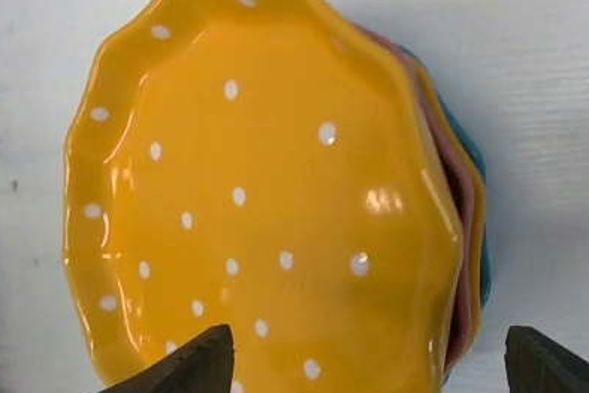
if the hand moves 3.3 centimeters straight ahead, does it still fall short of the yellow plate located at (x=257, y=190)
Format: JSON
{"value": true}
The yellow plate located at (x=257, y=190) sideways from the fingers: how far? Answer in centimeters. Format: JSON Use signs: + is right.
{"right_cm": -3.9}
